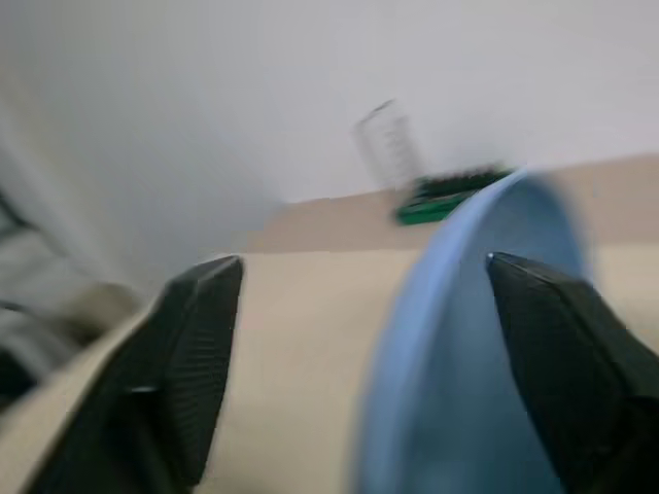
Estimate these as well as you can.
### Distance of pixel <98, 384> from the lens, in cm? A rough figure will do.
About 6 cm.

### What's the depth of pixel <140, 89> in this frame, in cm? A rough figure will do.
Roughly 90 cm.

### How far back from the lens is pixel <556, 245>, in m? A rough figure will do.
That's 0.16 m.

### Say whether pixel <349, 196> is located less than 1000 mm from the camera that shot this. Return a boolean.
true

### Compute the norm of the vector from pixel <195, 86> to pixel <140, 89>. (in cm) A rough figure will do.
Close to 17 cm.

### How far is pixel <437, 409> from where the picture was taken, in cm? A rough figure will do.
That's 10 cm.

